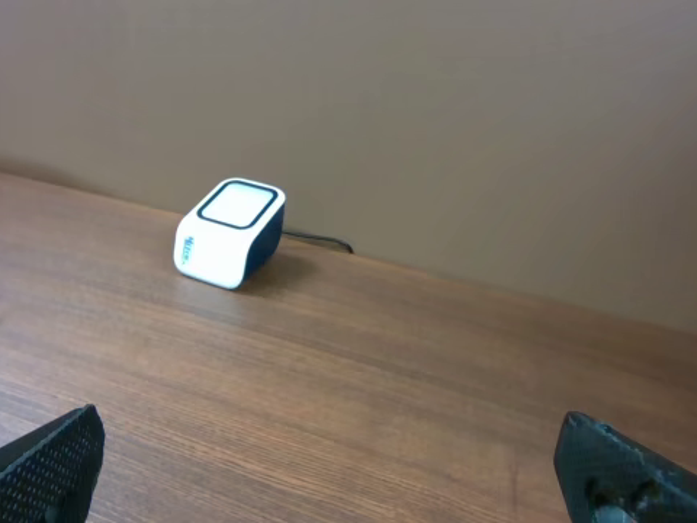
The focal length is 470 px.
Compare the depth of the point at x=670, y=268 and the point at x=73, y=453. Which is farther?
Comparing the point at x=670, y=268 with the point at x=73, y=453, the object at greater depth is the point at x=670, y=268.
Let me know the depth of the point at x=455, y=157. Roughly is fine.
The range from the camera to the point at x=455, y=157 is 0.58 metres.
What's the distance from my viewpoint to the point at x=285, y=25? Roughly is fine.
Measured from the camera, the point at x=285, y=25 is 0.56 metres away.
Please give distance of the point at x=279, y=55 from the point at x=73, y=453. Roughly is fine.
The vector from the point at x=279, y=55 to the point at x=73, y=453 has a length of 0.57 metres.
Need depth of the point at x=520, y=57 from the camera. Roughly is fine.
The point at x=520, y=57 appears at a camera distance of 0.52 metres.
What's the camera depth reading for the point at x=279, y=55? Roughly is fine.
Looking through the camera, the point at x=279, y=55 is about 0.57 metres away.
How far off is the point at x=604, y=340 from whoever took this picture? Roughly is fine.
The photo places the point at x=604, y=340 at a depth of 0.55 metres.
